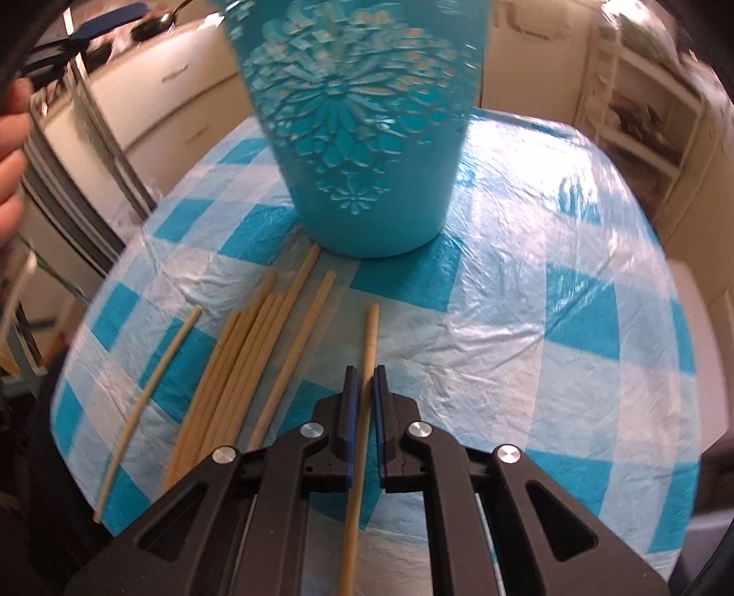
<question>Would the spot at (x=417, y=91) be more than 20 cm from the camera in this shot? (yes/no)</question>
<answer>No.</answer>
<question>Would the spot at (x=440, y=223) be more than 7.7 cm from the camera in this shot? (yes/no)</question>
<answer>Yes.</answer>
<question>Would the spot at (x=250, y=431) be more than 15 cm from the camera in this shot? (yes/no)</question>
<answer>No.</answer>
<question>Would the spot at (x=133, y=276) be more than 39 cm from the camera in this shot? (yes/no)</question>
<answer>No.</answer>
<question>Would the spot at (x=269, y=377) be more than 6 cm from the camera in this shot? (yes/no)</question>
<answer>Yes.</answer>
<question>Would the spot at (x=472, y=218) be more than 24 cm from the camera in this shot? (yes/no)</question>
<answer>No.</answer>
